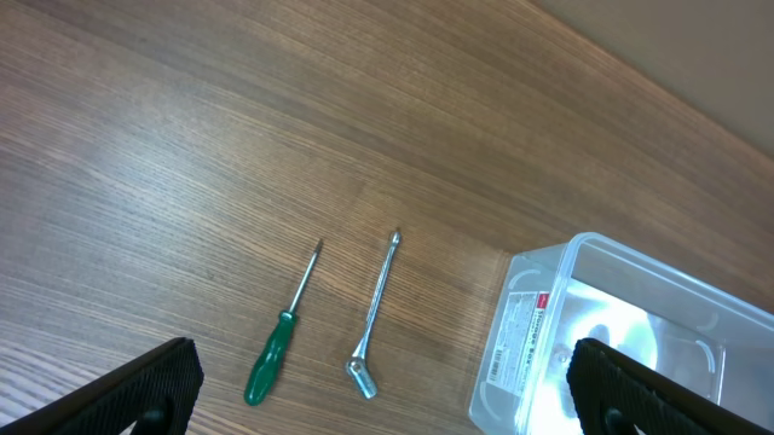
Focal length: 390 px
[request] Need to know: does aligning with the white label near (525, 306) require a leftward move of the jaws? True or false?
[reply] false
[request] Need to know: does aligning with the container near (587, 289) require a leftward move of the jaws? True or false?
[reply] false
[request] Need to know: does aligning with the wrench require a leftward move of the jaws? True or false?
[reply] true
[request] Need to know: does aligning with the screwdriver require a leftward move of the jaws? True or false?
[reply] true
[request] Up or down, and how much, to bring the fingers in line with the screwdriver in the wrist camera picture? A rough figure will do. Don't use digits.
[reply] down: seven inches
